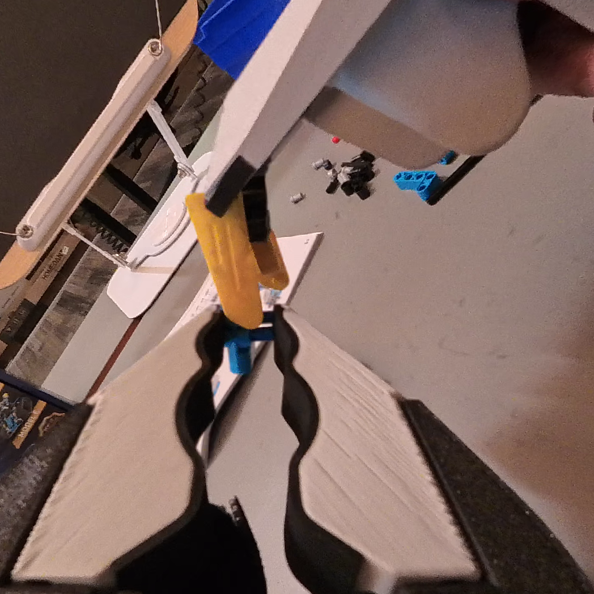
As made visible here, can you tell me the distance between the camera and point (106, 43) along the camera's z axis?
16.05 inches

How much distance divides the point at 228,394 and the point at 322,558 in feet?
0.788

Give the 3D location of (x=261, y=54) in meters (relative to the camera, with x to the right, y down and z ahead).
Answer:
(-0.009, -0.053, 0.111)

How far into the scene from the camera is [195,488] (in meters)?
0.070

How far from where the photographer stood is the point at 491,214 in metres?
0.249

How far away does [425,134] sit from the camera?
4.57 inches

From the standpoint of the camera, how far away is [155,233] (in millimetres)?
553

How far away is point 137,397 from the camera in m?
0.090

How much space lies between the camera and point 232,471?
0.841 ft

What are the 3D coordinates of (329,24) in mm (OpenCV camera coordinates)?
(5, -53, 100)

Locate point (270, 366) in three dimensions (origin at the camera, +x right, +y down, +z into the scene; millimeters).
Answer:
(-19, 47, 290)

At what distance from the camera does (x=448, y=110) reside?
11.5cm

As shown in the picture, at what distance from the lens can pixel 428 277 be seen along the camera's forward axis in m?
0.250
